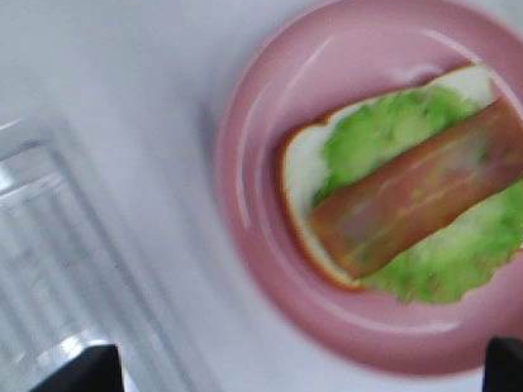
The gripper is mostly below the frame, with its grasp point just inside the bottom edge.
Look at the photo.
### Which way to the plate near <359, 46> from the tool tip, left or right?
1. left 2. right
2. right

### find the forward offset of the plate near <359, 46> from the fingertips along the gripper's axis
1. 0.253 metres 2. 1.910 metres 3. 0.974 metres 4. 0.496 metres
1. 0.253 metres

